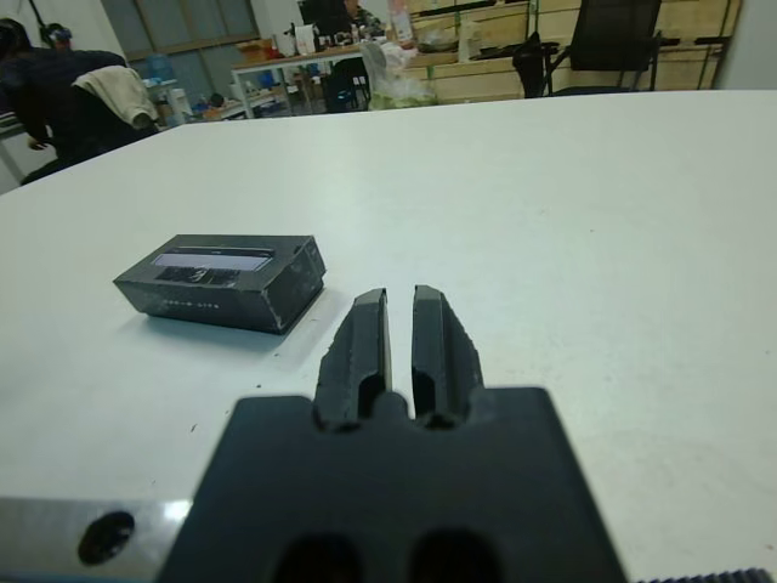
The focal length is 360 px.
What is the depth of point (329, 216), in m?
0.319
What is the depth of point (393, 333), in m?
0.189
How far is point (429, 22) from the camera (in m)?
2.442
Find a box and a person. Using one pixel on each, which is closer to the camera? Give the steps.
Box: at (223, 281), depth ≈ 19.5 cm
Person: at (47, 86), depth ≈ 145.2 cm
Comparison: 19.5 < 145.2
Closer: box
